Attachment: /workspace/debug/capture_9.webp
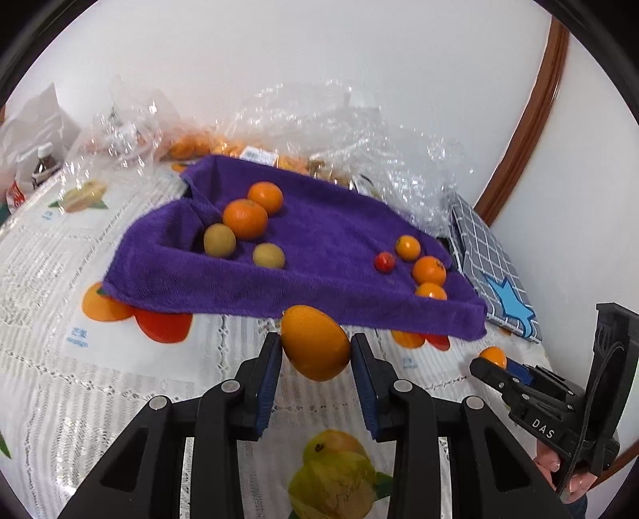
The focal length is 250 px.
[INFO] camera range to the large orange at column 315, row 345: 11.0 cm
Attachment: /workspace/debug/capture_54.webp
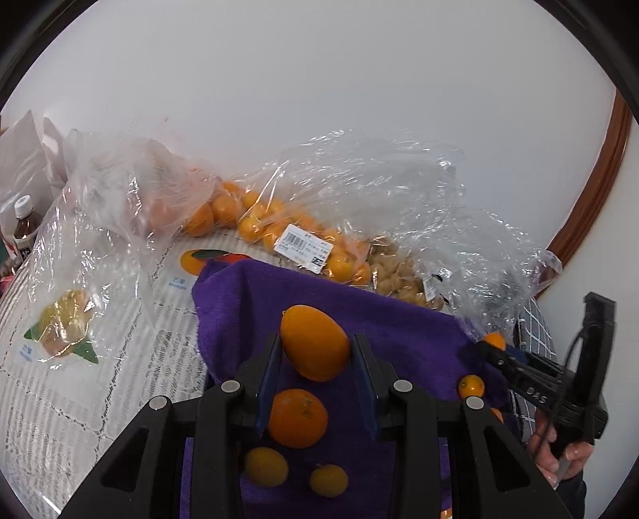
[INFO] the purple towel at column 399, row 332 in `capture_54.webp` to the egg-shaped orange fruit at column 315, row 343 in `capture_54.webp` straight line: 17.5 cm
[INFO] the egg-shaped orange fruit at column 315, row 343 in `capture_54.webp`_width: 3.0 cm
